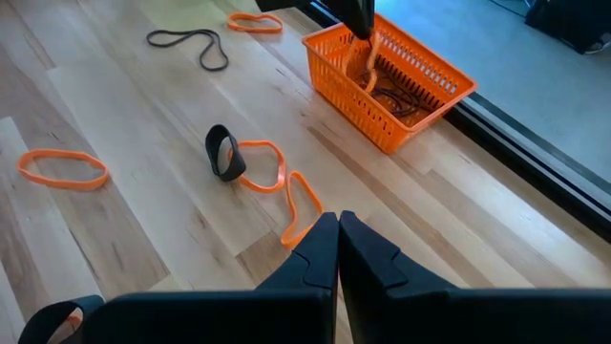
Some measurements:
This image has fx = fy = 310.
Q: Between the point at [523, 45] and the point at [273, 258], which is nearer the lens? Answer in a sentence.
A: In this photo, of the point at [273, 258] and the point at [523, 45], the one closer to the camera is the point at [273, 258].
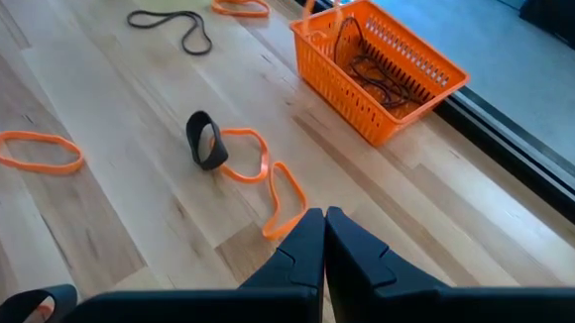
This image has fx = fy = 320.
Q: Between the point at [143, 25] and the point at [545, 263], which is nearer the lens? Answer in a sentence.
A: In this photo, of the point at [545, 263] and the point at [143, 25], the one closer to the camera is the point at [545, 263].
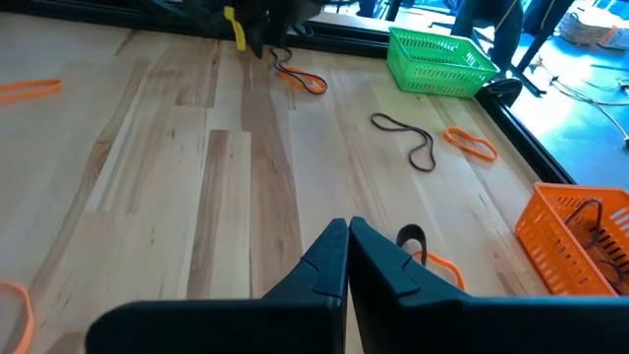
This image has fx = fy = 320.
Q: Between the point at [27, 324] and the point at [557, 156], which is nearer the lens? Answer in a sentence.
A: In this photo, of the point at [557, 156] and the point at [27, 324], the one closer to the camera is the point at [27, 324].
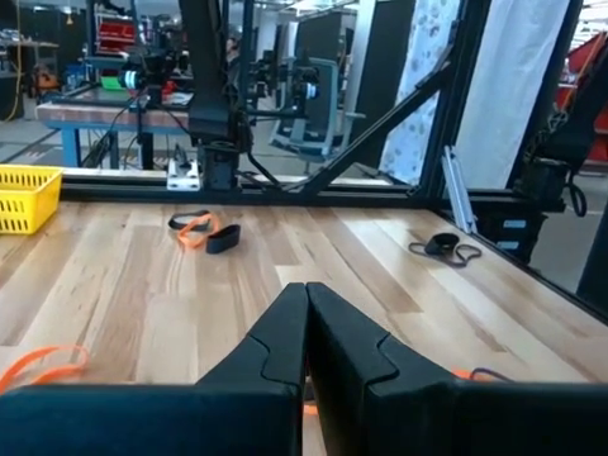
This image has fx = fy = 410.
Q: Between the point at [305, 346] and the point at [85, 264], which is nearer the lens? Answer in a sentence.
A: In this photo, of the point at [85, 264] and the point at [305, 346], the one closer to the camera is the point at [305, 346].
